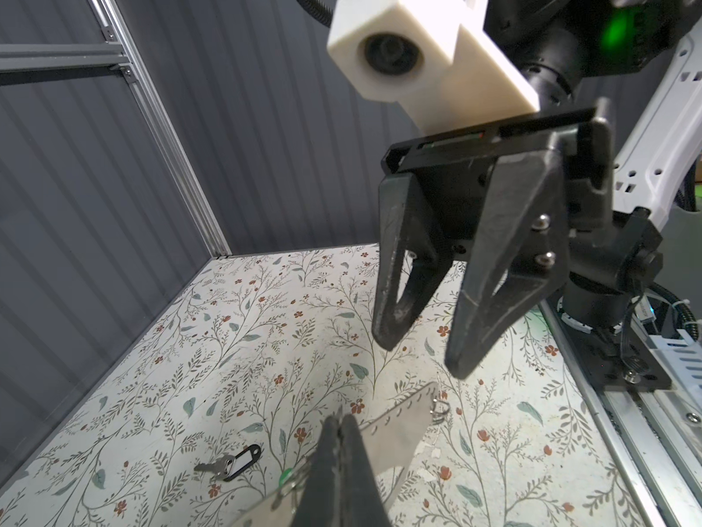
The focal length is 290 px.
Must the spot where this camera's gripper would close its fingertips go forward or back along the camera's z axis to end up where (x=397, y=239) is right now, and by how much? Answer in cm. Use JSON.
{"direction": "forward", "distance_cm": 4.7}

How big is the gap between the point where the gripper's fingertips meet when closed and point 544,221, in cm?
11.0

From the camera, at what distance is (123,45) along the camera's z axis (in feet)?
1.899

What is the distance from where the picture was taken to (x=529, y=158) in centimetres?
11.3

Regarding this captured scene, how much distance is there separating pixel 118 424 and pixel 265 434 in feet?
0.789

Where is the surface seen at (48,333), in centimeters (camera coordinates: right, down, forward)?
(-49.0, 10.6, 45.6)

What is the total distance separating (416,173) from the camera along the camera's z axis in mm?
150

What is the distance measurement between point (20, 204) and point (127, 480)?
1.353ft

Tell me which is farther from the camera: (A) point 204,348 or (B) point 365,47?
(A) point 204,348

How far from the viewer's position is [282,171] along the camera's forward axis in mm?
693

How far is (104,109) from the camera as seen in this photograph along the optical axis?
1.830 ft

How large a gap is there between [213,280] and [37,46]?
0.463 meters

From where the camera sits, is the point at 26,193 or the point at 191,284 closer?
the point at 26,193

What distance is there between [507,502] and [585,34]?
0.340 m

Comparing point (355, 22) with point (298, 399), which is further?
point (298, 399)

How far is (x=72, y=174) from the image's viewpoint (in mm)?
498

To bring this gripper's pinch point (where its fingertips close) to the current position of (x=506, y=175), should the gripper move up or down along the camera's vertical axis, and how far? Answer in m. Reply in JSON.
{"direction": "up", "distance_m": 0.083}

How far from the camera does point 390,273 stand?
0.452 ft

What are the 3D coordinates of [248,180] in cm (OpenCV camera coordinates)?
(-25.7, -19.1, 72.1)

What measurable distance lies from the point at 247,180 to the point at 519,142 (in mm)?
700

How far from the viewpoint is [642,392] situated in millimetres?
326

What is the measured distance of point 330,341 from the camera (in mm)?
467

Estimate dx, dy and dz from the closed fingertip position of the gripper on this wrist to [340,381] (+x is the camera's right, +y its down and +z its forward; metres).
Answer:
(-0.010, 0.100, 0.311)

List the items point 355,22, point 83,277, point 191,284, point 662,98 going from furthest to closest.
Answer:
point 191,284 → point 83,277 → point 662,98 → point 355,22

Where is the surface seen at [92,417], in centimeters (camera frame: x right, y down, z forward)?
(-39.7, 22.1, 43.5)

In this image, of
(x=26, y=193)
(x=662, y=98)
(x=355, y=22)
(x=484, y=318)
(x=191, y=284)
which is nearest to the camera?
(x=355, y=22)

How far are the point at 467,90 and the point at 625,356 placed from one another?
0.376 meters
